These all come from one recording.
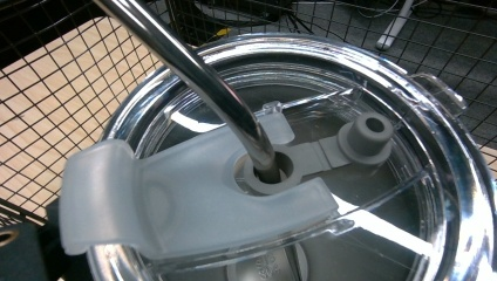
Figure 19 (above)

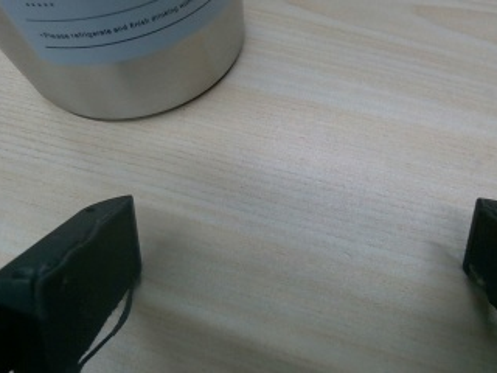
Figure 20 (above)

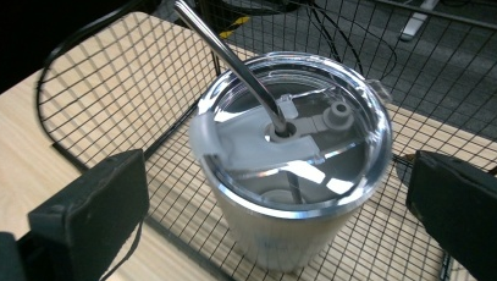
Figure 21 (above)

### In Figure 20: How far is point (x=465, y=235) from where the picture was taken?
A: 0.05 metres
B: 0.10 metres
B

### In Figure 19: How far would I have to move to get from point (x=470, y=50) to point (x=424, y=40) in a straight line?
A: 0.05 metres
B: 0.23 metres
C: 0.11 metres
B

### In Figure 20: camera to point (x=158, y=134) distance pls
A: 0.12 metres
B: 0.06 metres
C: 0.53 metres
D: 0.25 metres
A

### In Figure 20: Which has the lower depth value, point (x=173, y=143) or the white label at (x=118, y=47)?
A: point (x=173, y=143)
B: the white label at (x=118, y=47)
B

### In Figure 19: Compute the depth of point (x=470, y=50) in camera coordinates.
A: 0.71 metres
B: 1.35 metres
B

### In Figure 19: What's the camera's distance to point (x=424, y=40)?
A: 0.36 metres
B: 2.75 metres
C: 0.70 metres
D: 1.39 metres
D

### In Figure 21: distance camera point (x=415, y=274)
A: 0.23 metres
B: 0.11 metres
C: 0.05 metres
A

